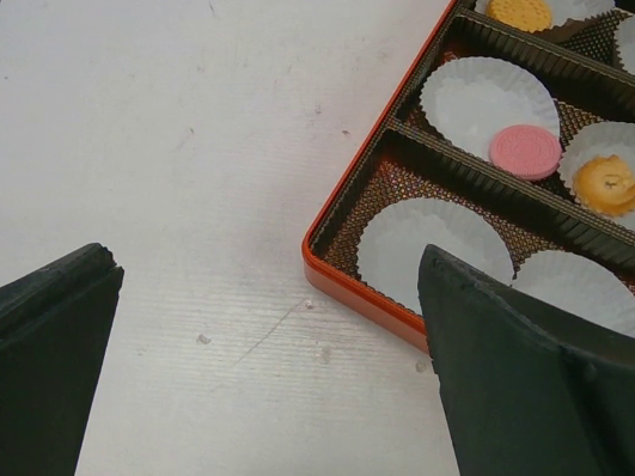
> What's the sideways direction that gets the gripper clear of the pink round cookie at [526, 152]?
left
> For the gripper to distance itself from the round yellow cookie at [518, 10], does it need to move left or right?
left
> If the camera stays put, does the orange-yellow cookie at [610, 183] need to go right or left to end up horizontally centred?
left
> If someone slid the pink round cookie at [526, 152] over to the round yellow cookie at [518, 10], would it travel up or down in the frame?
up
